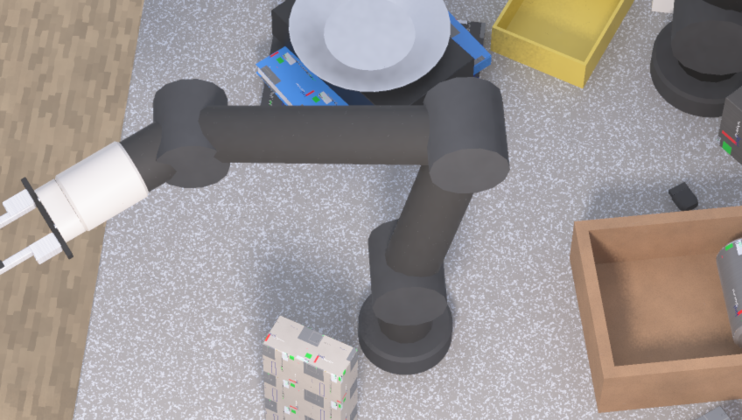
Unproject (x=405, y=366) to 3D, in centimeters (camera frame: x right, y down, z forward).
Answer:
(3.7, 16.9, 290.4)

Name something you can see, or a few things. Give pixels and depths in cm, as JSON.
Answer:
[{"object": "plug", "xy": [683, 197], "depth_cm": 304.0}]

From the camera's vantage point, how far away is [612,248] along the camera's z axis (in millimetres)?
2977

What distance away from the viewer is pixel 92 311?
296.7 cm

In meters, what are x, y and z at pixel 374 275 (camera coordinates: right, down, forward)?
(0.003, 0.069, 2.821)

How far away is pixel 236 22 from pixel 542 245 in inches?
18.56

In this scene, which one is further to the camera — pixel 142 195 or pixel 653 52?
pixel 653 52

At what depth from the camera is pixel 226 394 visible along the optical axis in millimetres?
2910

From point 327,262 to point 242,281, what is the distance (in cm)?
9.8

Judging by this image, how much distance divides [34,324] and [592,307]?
121.2 cm

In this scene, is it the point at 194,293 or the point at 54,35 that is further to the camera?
the point at 54,35

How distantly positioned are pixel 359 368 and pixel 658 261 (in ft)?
1.191

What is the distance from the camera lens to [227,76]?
3.144 m

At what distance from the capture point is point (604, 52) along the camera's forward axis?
10.393ft

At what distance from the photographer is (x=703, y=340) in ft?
9.674

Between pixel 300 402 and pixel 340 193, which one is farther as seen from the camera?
pixel 340 193

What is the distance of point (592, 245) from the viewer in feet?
9.737

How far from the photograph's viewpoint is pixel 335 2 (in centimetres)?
310.0
